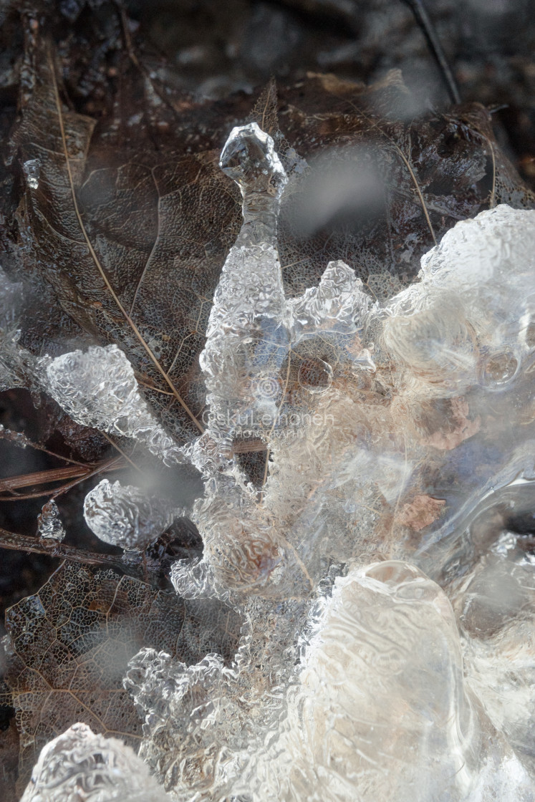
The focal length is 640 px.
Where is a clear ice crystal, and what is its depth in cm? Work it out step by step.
Position in the image: (107, 398)
Edges: (44, 358), (182, 459)
Size in the image = √((182 - 44)² + (459 - 358)²) = 171 px
Real size ≈ 2.5 cm
Distance = focal length × real size / size in the image = 640 × 2.5 / 171 = 9.4 cm
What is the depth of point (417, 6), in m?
0.10
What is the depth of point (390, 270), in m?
0.10
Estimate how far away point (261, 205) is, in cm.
9.2
